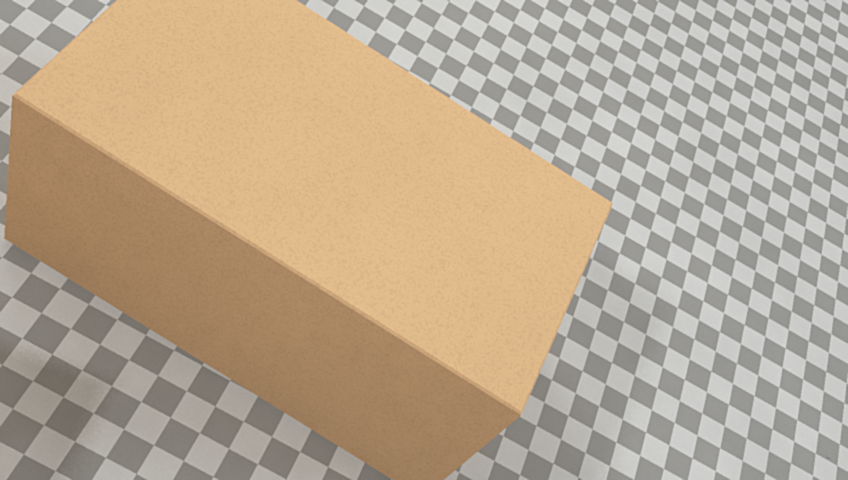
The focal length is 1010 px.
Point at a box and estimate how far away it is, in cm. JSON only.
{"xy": [302, 221], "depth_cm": 32.6}
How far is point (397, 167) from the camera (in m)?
0.352
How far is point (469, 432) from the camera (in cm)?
34.1
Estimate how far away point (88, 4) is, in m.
0.453
